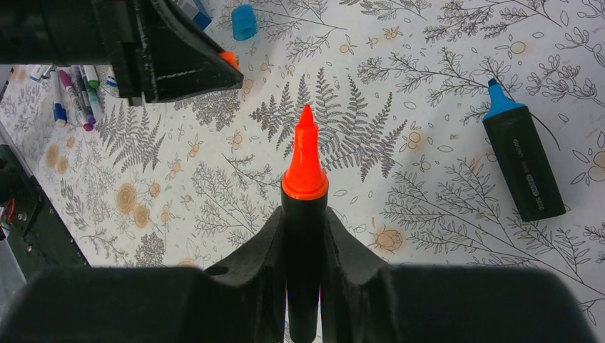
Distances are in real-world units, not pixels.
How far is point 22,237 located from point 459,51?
67.4 cm

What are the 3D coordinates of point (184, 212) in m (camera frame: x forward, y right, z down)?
(0.351, -0.138, 0.043)

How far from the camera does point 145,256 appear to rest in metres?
0.37

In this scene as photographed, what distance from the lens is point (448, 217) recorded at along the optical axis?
0.23 m

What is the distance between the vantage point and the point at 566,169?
19.9cm

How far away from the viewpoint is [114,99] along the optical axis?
439 millimetres

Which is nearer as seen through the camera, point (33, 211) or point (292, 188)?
point (292, 188)

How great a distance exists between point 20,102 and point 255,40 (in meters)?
0.54

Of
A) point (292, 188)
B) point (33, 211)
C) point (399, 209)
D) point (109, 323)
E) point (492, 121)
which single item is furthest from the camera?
point (33, 211)

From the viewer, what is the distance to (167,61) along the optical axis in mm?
247

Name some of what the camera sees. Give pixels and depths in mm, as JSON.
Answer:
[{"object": "orange highlighter", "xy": [304, 172], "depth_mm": 103}, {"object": "black highlighter", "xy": [524, 168], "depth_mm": 197}]

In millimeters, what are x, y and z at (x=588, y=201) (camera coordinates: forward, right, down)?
(193, 179, 16)

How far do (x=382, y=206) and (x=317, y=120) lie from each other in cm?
9.9

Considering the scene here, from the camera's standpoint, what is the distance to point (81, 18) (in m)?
0.20

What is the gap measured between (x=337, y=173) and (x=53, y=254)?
46.9 cm

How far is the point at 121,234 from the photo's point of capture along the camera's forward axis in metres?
0.40

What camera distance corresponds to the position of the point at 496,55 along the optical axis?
0.738 feet

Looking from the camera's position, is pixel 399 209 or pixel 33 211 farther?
pixel 33 211
